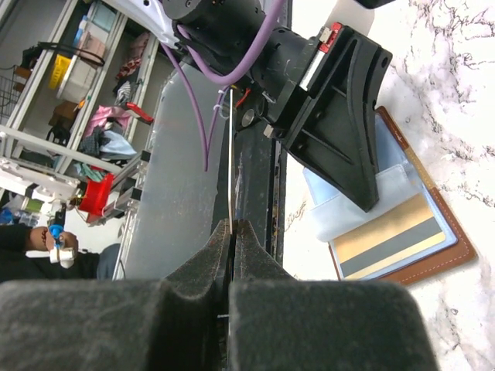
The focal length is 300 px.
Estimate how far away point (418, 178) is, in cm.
23.6
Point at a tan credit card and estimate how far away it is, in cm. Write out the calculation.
Position in the image: (406, 231)
Endpoints: (339, 266), (434, 215)
Apparent size = √((434 - 339)² + (266 - 215)²) = 108 px
True size ≈ 8.6 cm
Depth = focal length · true size / apparent size = 300 · 8.6 / 108 = 23.9 cm
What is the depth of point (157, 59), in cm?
273.7
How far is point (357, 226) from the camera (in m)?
0.25
